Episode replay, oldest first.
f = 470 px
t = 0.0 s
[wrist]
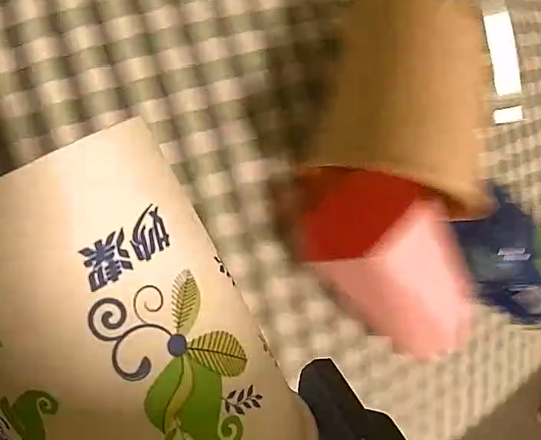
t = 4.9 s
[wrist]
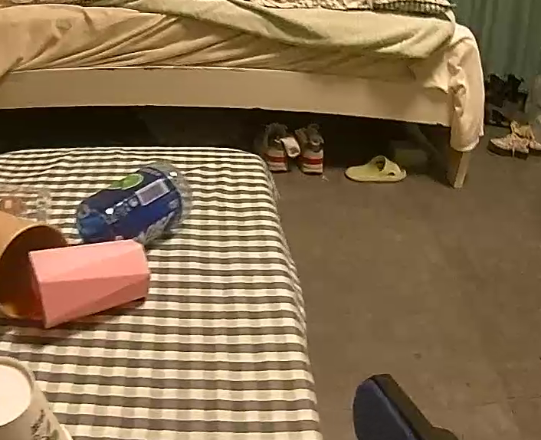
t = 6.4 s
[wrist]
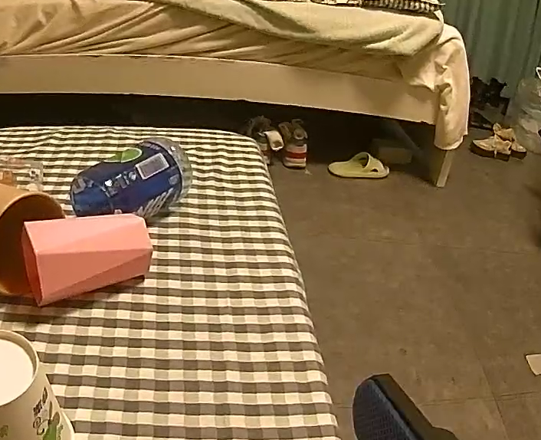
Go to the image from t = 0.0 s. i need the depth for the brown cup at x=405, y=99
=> 16.1 centimeters from the camera.
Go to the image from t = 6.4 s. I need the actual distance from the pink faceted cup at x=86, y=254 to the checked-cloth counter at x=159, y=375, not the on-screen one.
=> ~10.4 centimeters
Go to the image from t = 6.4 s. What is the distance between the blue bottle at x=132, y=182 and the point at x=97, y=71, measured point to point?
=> Somewhere around 116.8 centimeters.
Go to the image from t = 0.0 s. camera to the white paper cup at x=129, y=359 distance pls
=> Roughly 7.0 centimeters from the viewpoint.
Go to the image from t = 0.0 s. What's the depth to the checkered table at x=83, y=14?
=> Its depth is about 15.9 centimeters.
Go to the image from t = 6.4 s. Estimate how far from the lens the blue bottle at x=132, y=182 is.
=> Approximately 40.6 centimeters.
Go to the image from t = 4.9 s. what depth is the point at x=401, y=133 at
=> Depth: 198.8 centimeters.
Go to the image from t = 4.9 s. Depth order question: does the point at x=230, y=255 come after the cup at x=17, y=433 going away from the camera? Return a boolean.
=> True
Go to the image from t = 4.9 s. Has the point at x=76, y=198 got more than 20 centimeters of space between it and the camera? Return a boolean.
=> True
